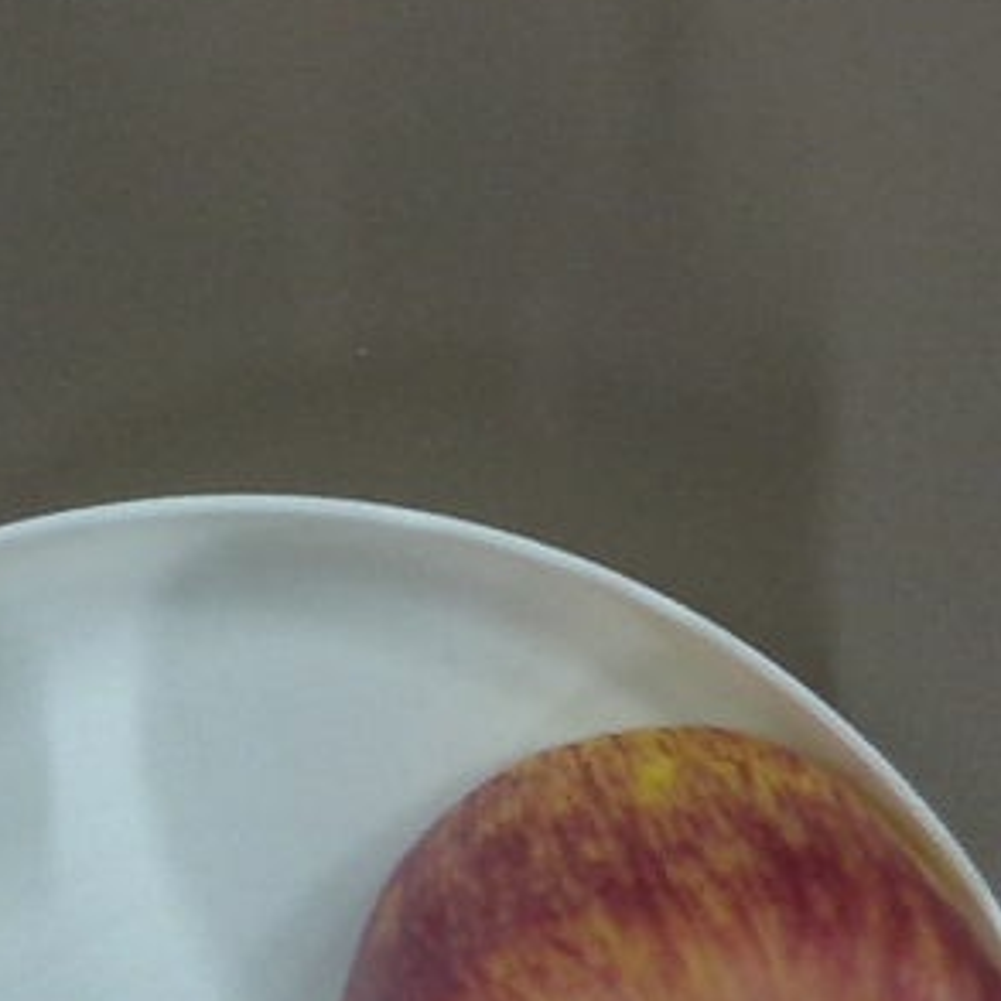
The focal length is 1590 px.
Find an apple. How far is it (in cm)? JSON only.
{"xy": [671, 920], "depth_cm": 13.4}
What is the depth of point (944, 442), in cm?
18.5
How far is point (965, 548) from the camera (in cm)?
18.5
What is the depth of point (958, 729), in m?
0.19
